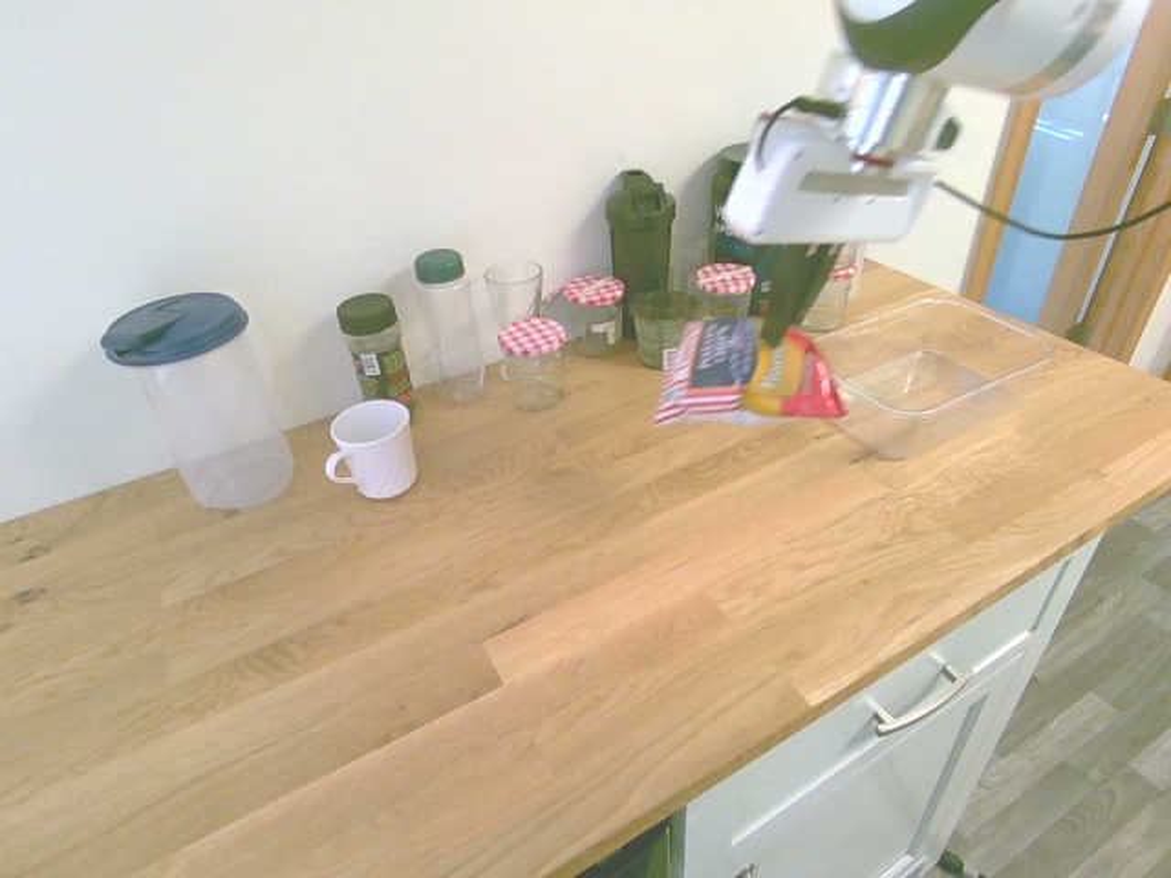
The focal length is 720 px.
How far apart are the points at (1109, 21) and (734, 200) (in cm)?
22.3
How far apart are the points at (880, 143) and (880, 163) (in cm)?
2.4
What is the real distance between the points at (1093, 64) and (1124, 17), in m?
0.025
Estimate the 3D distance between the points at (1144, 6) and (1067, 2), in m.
0.063
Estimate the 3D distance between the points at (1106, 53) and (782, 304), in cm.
25.7
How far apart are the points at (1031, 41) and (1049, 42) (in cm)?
1.4
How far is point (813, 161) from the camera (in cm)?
49.8
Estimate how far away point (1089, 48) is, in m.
0.397
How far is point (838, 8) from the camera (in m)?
0.395
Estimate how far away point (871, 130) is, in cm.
49.6
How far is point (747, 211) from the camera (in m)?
0.508
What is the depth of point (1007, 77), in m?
0.406
